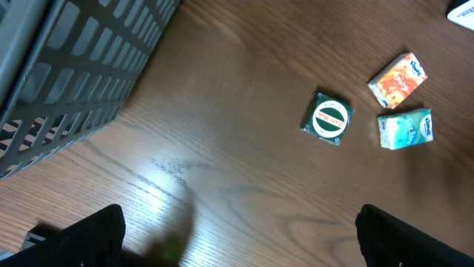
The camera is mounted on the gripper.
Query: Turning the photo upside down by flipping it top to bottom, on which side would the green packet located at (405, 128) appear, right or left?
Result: Right.
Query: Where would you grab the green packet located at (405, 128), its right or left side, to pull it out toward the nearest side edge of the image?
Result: Right.
